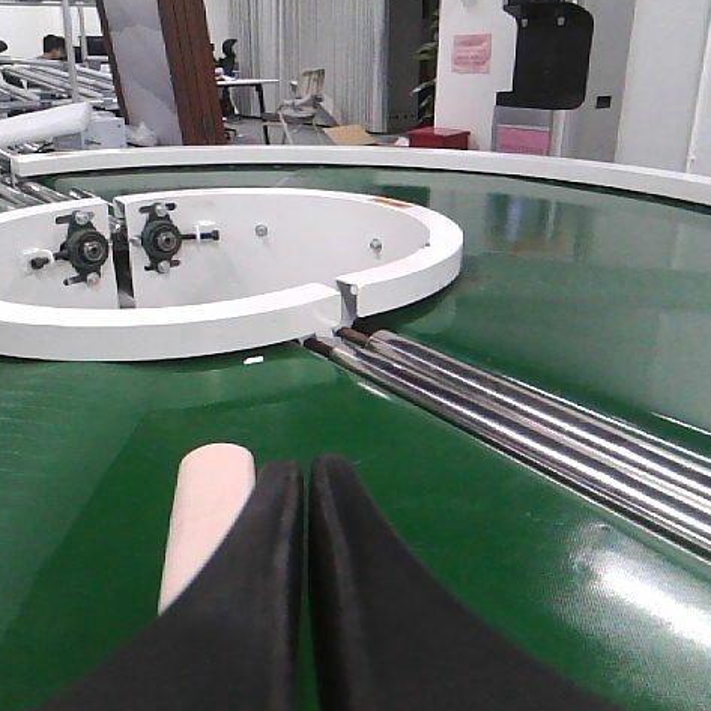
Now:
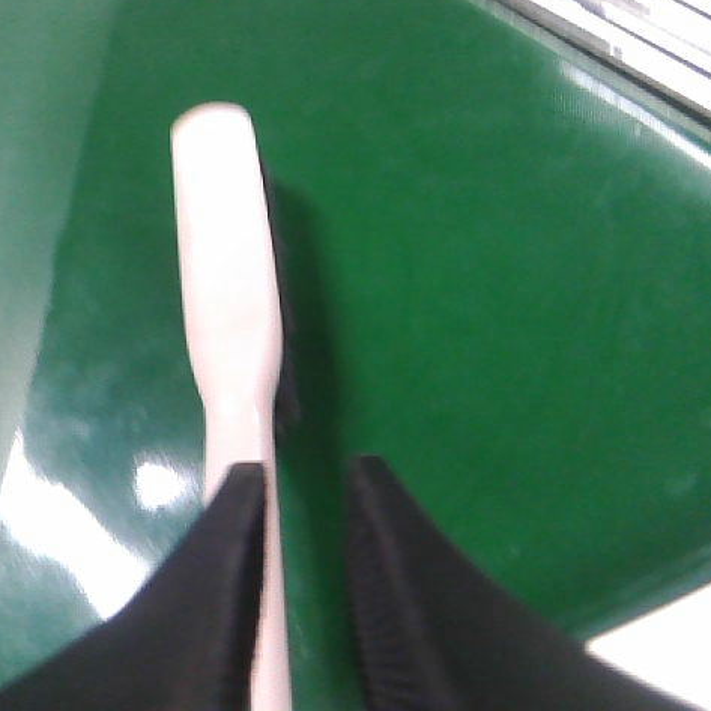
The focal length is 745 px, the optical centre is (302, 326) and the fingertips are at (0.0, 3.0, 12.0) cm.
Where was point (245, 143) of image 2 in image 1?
[243, 466]
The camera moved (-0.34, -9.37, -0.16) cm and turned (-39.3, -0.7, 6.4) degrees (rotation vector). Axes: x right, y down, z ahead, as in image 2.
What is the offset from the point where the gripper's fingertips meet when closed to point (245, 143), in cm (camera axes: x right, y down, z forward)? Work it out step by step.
Same point in image 1: (243, 466)
Lens distortion: small
Without the rotation = (243, 466) rotated by (39.3, 0.7, -6.4) degrees = (232, -73)
Disparity in y = -73 - 143 = -216 px
Pixels from centre = -73 - 326 = -399 px
Depth = (focal length * move down - pixels from centre * move ahead) / disparity = (745 * (-9.37) - (-399) * (-0.16)) / (-216) = (-6980.65 - 63.84) / (-216) = -7044.49 / (-216) = 32.6 cm
Right of the camera = (x - centre x) * depth / focal length = (245 - 302) * 32.6 / 745 = -2.5 cm
Down from the camera = (y - centre y) * depth / focal length = (143 - 326) * 32.6 / 745 = -8.0 cm
From the fingertips = (right, down, depth) - fingertips = (-2.5, -8.0, 32.6) - (0.0, 3.0, 12.0) = (-2.5, -11.0, 20.6) cm
Between the fingers? no
